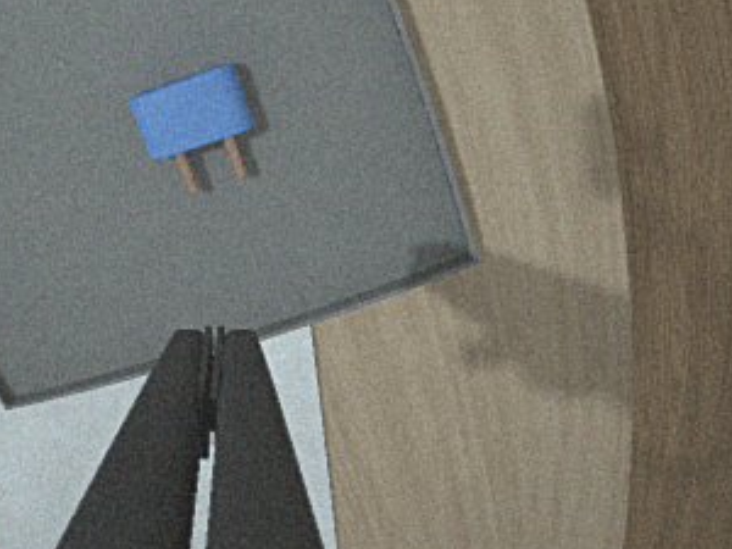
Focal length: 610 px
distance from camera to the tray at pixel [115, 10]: 187 mm
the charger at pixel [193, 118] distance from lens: 196 mm
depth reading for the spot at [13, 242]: 221 mm
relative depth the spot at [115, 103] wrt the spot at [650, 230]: -1143 mm
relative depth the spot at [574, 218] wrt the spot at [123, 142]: 48 mm
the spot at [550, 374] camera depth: 295 mm
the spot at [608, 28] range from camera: 1118 mm
